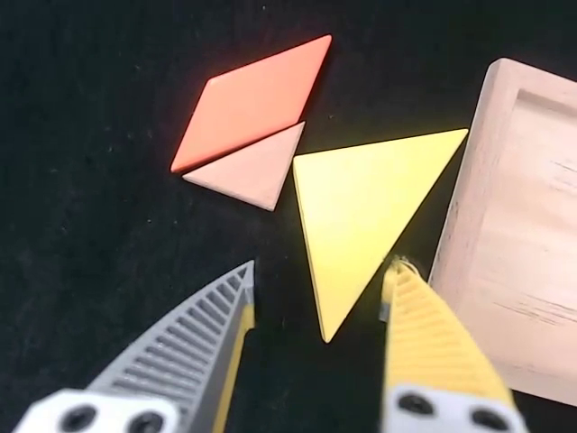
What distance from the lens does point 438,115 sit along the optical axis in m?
0.158

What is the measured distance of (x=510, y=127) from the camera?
159mm

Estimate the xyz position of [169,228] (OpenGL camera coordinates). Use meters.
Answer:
(-0.040, -0.006, -0.149)

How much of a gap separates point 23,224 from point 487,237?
0.170m

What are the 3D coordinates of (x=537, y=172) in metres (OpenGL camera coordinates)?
(0.100, 0.015, -0.159)

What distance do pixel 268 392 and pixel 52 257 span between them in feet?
0.299

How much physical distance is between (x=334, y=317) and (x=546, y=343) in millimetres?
86

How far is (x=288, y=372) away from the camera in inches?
5.98

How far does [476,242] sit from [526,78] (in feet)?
0.213

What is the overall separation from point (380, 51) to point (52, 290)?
14.8 cm

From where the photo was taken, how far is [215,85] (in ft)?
0.469

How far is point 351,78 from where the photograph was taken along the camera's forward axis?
15.6cm

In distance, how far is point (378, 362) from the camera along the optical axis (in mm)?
155

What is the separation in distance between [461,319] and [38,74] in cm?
17.9

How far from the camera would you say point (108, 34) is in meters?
0.148

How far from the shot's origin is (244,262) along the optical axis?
0.151 meters

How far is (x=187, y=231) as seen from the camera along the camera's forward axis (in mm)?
149

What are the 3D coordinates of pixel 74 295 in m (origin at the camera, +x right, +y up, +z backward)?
(-0.072, -0.030, -0.145)
